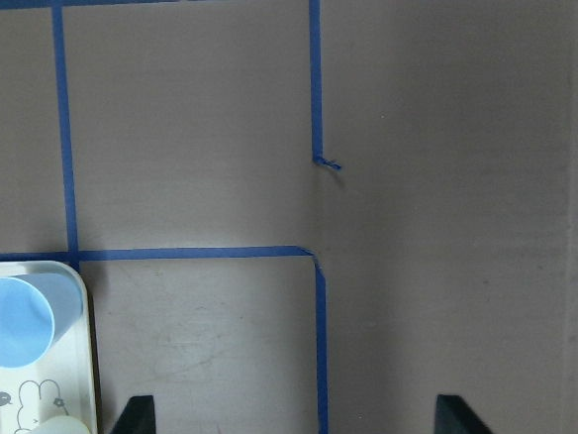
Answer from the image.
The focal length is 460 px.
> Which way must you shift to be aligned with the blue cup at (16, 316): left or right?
Left
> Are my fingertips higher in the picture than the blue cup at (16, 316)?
No
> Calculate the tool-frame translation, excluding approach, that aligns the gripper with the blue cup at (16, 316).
9.7 inches to the left; 1.7 inches down
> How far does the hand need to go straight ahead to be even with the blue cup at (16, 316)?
~10.6 inches
